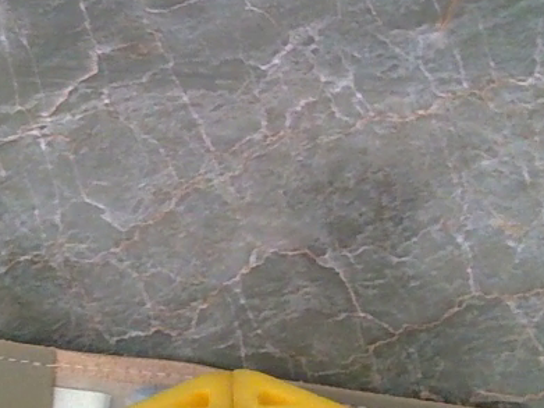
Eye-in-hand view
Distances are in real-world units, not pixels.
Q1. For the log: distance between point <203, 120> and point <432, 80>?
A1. It's about 4.9 centimeters.

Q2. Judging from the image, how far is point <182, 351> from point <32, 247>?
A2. 4.3 centimeters or so.

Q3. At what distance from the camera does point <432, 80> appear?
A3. About 11.4 centimeters from the camera.

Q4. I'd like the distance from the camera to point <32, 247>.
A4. About 12.4 centimeters.

